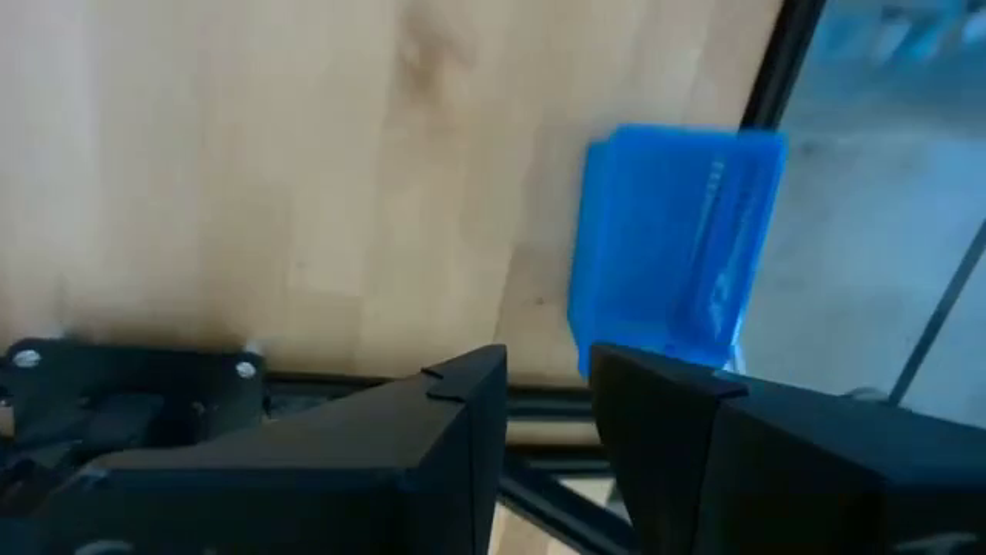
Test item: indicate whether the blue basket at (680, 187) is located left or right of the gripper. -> right
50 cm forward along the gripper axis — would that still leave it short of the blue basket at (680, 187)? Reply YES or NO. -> NO.
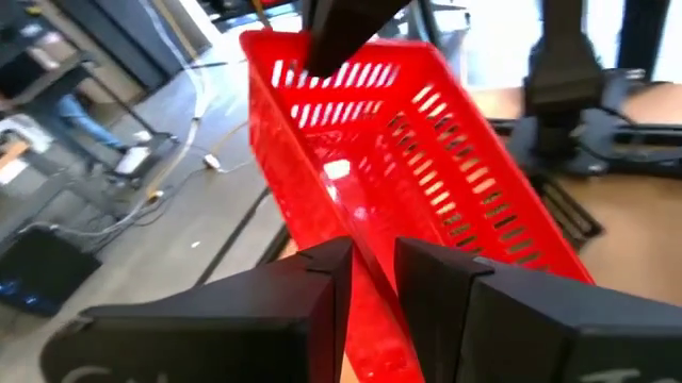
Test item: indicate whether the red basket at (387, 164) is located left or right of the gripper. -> right
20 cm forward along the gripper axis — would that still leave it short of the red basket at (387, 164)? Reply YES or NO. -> NO.
